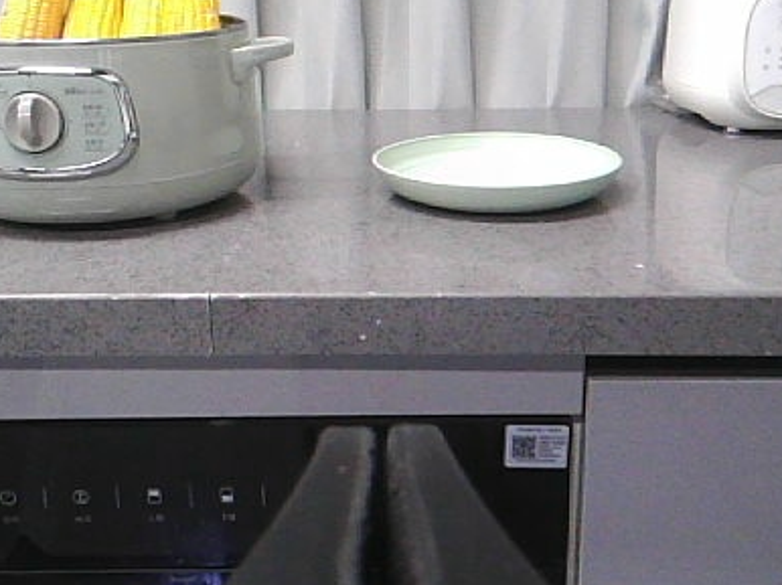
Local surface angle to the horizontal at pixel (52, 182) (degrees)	77
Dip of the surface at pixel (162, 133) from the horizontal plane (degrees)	86
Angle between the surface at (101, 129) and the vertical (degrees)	5
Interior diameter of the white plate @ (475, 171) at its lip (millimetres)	180
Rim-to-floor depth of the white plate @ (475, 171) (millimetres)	23
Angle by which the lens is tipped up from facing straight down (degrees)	69
